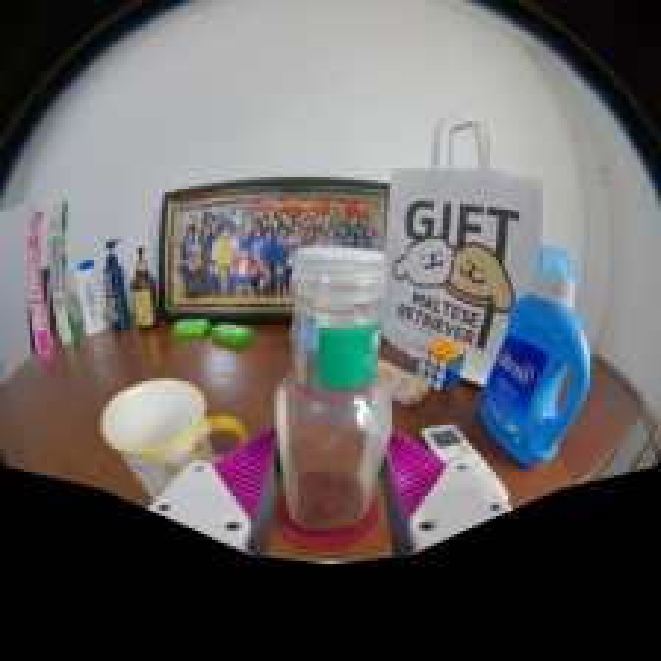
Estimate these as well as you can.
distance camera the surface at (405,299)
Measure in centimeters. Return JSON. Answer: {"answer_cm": 46.0}
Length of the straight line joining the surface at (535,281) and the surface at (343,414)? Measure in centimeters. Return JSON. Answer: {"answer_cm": 25.2}
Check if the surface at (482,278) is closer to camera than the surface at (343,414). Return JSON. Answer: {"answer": false}
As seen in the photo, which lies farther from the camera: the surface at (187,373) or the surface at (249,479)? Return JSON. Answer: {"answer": "surface at (187,373)"}
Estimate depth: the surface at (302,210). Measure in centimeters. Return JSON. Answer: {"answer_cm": 55.7}
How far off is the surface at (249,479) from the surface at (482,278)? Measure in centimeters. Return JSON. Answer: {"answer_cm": 38.0}
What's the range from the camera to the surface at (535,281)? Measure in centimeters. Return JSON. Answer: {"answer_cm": 20.5}
